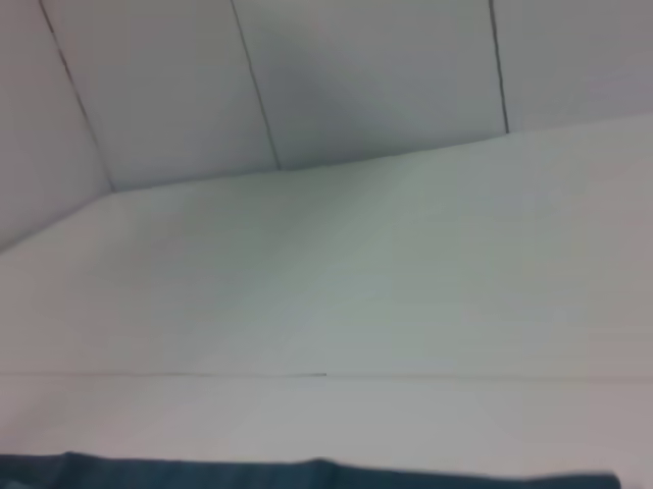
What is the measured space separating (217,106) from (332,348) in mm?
692

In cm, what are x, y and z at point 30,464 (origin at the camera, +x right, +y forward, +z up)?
(-21.9, 45.1, -15.8)

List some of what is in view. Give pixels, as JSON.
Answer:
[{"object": "shirt", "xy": [307, 475]}]

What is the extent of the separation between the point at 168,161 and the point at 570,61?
0.720 metres

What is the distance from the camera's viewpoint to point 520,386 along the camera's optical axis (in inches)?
15.65

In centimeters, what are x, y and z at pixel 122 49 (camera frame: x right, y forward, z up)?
(-37.1, 110.5, 35.0)

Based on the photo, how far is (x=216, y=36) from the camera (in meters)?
1.017

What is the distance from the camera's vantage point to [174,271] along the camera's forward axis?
75.6 cm

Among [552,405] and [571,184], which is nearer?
[552,405]

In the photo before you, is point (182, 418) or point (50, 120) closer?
point (182, 418)

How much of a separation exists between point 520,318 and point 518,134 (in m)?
0.501

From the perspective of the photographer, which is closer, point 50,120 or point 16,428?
point 16,428

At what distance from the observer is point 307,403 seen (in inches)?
17.21

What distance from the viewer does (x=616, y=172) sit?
27.03 inches

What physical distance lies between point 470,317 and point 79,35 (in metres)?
0.960

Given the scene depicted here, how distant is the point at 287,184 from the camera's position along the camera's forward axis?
0.983m

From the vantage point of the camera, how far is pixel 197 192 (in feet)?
3.582

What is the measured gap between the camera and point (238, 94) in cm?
104.7
